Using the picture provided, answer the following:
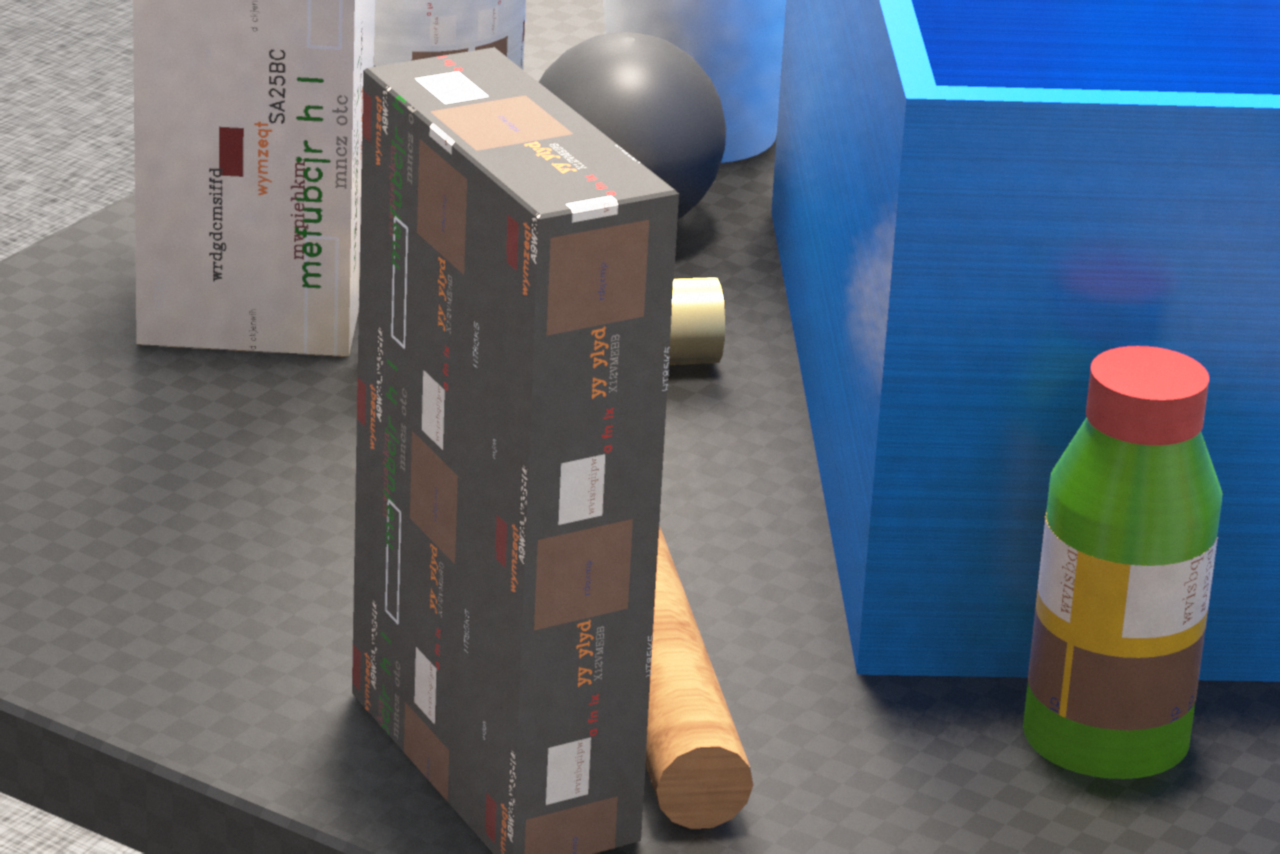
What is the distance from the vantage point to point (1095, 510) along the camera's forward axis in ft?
3.349

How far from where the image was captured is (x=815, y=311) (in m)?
1.214

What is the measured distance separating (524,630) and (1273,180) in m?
0.230

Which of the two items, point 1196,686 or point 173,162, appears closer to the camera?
point 1196,686

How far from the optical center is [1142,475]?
101.7 cm

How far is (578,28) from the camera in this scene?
4.903ft

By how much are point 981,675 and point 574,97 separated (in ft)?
0.958

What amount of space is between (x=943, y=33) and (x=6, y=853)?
4.396 ft

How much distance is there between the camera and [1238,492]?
107.2cm

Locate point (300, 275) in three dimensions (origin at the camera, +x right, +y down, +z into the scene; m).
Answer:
(-0.104, -0.046, 1.233)

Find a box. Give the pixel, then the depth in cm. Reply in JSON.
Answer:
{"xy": [509, 448], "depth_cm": 95.2}

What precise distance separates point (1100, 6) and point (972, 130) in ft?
1.031

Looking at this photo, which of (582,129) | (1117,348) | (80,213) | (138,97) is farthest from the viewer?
(80,213)

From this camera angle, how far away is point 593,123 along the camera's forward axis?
129.5cm

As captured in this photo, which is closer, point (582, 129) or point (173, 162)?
point (582, 129)

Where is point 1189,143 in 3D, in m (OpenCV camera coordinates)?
(0.140, -0.072, 1.024)

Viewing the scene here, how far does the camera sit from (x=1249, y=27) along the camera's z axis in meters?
1.326

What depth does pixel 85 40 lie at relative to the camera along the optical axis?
366.7cm
